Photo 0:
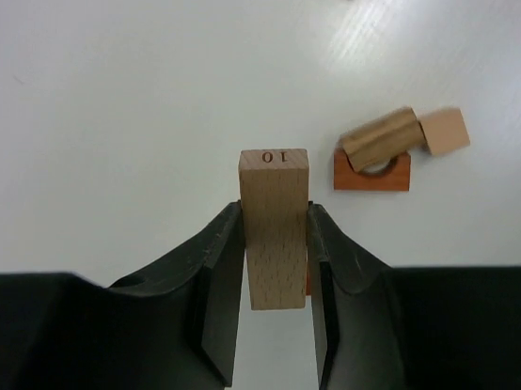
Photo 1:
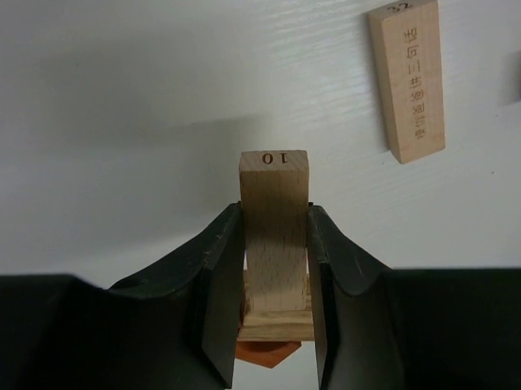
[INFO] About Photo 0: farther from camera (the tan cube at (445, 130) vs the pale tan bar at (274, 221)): the tan cube
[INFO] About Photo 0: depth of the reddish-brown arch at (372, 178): 29 cm
